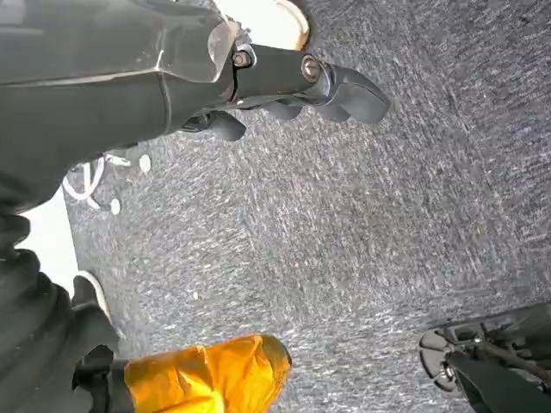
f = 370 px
- real distance the surface at (227, 292) to the surface at (139, 218): 15 inches
- the surface at (139, 218) range from camera: 42 inches
- estimated depth of the surface at (227, 292): 34 inches
- farther item, the surface at (283, 42) vs the surface at (442, 218): The surface at (283, 42)
